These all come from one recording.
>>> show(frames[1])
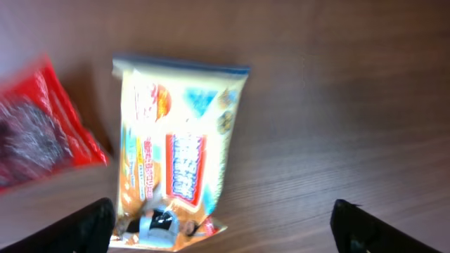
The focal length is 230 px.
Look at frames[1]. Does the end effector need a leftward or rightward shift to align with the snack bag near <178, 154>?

Left.

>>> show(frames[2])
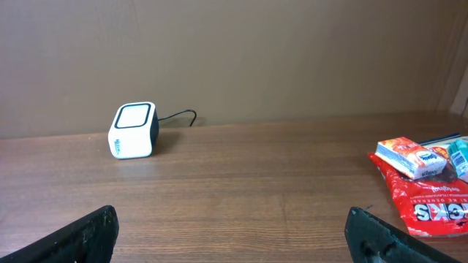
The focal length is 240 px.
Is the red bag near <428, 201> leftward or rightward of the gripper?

Right.

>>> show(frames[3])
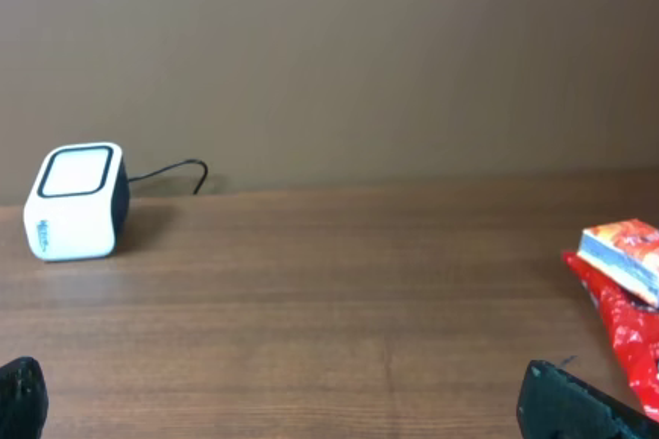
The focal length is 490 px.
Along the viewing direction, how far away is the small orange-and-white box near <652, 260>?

0.346 metres.

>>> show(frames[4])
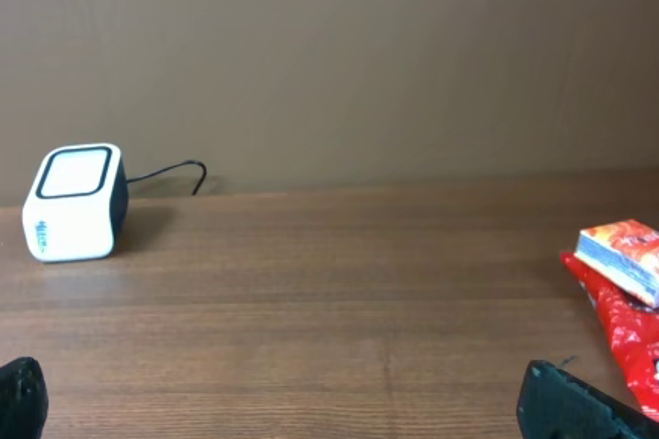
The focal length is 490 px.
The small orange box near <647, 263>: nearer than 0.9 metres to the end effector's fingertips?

Yes.

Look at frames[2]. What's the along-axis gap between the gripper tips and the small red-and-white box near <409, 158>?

0.225 metres.

